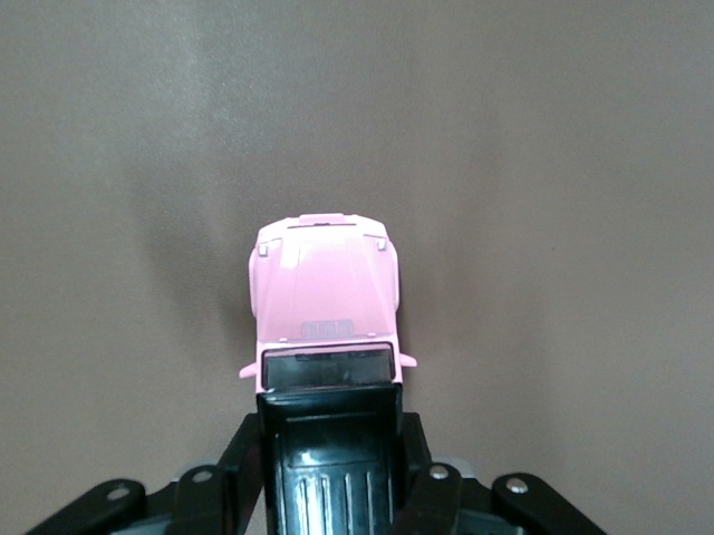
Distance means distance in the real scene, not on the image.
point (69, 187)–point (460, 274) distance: 0.155 m.
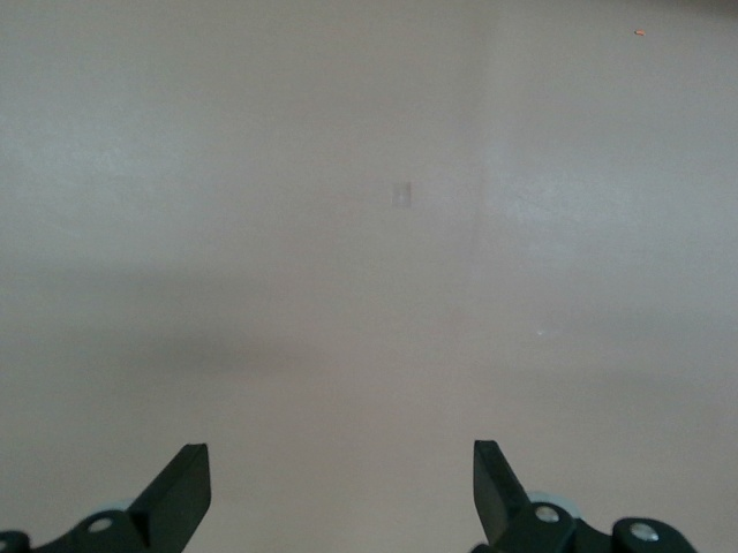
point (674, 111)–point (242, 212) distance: 0.536 m.
